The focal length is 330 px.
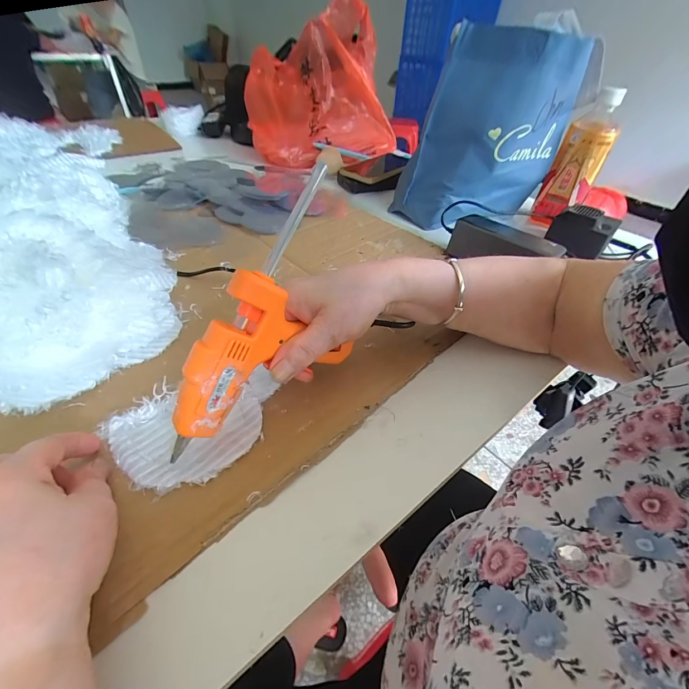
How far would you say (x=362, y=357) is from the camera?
0.315 m

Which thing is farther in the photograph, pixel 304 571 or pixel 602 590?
pixel 304 571

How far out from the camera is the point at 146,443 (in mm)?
236

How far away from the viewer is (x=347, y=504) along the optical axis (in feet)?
0.735

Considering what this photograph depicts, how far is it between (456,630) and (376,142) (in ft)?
2.841

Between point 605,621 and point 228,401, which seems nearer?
point 605,621

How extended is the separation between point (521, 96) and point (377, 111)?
533 millimetres

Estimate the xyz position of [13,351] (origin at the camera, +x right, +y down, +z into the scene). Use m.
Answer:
(-0.244, 0.005, 0.243)

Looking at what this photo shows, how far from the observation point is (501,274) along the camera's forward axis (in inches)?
11.43

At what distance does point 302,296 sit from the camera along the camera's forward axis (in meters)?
0.232

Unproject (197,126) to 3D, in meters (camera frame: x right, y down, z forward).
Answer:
(-0.406, -0.603, 0.913)

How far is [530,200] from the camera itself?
1.893 ft

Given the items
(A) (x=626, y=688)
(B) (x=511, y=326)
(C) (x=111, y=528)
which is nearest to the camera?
(A) (x=626, y=688)

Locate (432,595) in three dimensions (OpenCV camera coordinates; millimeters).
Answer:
(66, 188, 248)

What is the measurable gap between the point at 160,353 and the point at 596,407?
0.349 meters

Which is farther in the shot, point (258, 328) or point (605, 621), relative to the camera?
point (258, 328)

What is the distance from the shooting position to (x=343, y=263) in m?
0.434

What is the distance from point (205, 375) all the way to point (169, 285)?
0.580 feet

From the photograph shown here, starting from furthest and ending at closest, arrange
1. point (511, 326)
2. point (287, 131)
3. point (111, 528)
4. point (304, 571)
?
point (287, 131), point (511, 326), point (304, 571), point (111, 528)

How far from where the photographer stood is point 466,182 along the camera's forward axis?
1.576 ft

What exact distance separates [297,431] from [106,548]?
0.128m

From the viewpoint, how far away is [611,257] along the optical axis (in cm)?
48.0

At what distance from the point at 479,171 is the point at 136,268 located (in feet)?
1.481
